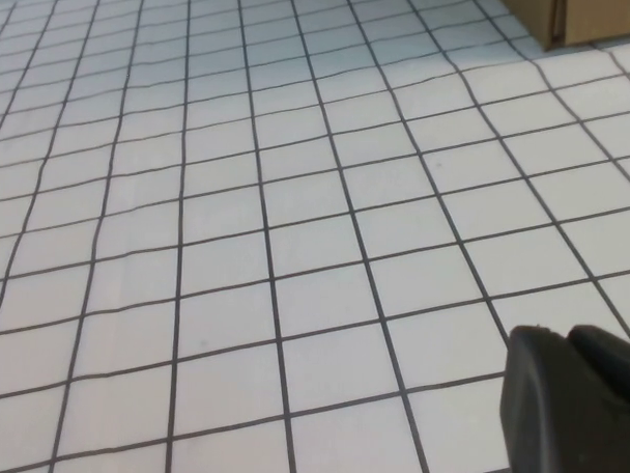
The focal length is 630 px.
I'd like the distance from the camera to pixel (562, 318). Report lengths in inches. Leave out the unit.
10.6
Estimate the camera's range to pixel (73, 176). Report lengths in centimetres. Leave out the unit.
40.5
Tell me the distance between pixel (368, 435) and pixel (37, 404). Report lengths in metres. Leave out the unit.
0.145
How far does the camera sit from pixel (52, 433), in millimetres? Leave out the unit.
263
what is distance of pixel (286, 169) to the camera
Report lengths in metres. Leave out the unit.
0.379
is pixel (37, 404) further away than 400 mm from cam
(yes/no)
No.
